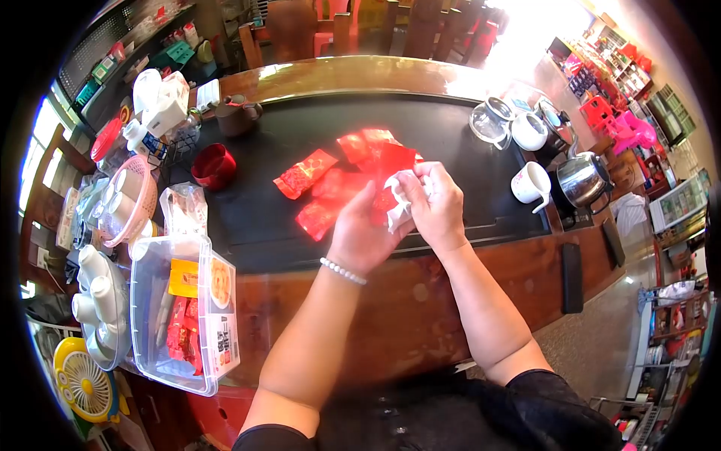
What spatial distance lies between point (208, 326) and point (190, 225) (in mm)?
196

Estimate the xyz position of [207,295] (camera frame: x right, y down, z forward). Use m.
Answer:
(-0.187, 0.064, 0.208)

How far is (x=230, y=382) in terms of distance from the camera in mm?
264

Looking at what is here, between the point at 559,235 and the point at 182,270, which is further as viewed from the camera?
the point at 559,235

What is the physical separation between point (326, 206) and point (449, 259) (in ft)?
0.68

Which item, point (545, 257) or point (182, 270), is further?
point (545, 257)

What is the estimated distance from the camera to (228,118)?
36.0cm

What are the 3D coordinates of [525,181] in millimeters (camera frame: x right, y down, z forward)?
(313, -116, 388)

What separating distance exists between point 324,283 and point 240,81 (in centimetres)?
200.9

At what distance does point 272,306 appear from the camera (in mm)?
321

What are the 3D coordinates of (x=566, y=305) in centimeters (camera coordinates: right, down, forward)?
(43.0, 14.8, 36.3)

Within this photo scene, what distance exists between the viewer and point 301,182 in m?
0.37

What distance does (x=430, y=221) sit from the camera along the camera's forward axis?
0.29 metres

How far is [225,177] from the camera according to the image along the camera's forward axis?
361 millimetres

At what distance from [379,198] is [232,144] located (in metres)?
0.37

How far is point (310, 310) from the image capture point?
26.2cm

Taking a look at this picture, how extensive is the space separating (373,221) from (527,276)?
1.047 ft

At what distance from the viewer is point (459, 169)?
44.2cm

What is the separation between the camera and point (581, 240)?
0.42 metres

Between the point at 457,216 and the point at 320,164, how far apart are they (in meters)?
0.25
